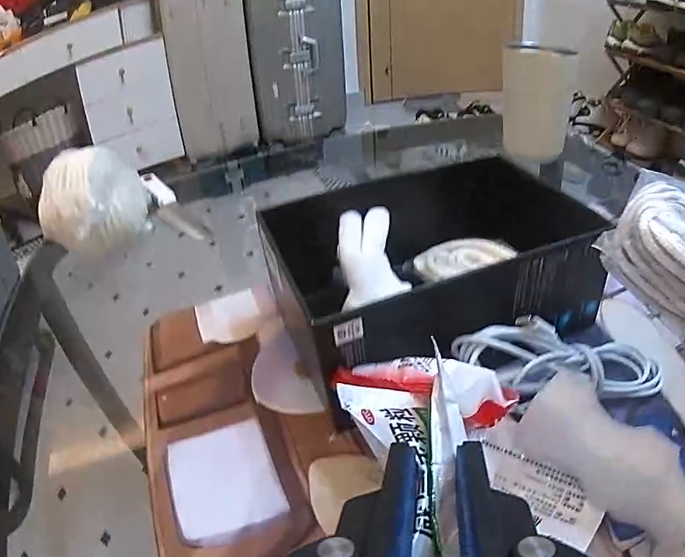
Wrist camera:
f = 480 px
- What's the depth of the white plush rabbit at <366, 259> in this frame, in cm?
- ~27 centimeters.
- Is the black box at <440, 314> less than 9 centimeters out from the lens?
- No.
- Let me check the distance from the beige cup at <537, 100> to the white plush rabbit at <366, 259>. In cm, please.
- ~30 centimeters.
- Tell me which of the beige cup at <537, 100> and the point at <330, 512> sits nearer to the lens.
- The point at <330, 512>.
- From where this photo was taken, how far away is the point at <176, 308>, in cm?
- ~35 centimeters.
